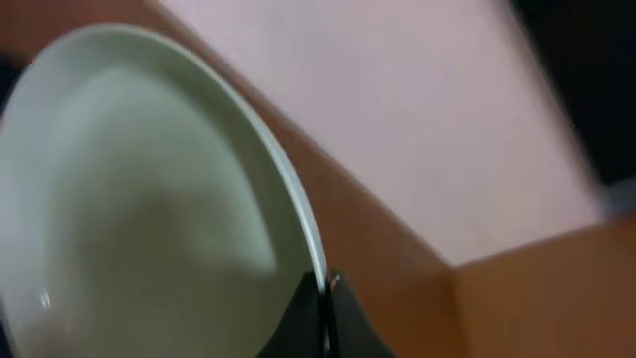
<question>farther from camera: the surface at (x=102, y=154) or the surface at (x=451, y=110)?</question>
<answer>the surface at (x=451, y=110)</answer>
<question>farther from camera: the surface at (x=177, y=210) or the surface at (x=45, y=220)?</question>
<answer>the surface at (x=45, y=220)</answer>
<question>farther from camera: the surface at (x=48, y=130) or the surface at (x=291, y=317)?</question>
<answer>the surface at (x=48, y=130)</answer>
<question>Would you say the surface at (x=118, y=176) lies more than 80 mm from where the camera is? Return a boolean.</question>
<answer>true</answer>
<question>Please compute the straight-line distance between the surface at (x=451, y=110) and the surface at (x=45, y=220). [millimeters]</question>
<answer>562 mm</answer>
